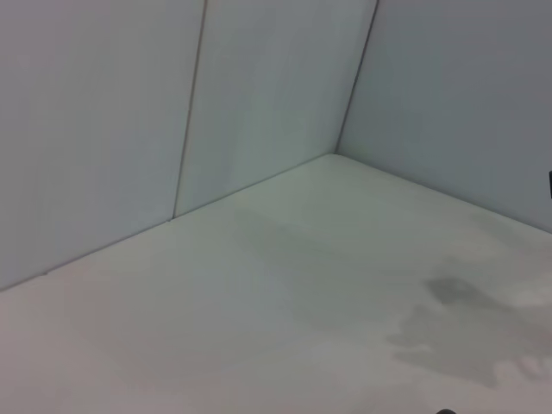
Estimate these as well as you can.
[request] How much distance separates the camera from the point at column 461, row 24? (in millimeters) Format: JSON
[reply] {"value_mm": 669}
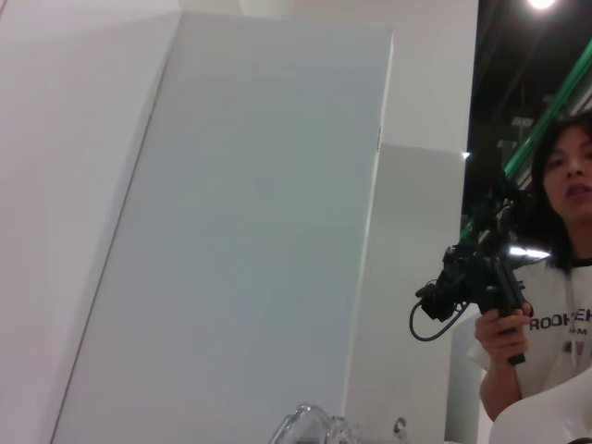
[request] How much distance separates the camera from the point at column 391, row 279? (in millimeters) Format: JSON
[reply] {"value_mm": 2054}
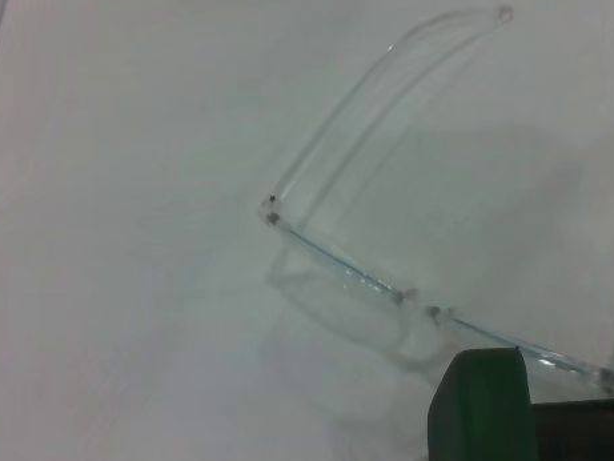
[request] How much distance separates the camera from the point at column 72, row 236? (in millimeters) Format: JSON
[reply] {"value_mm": 395}
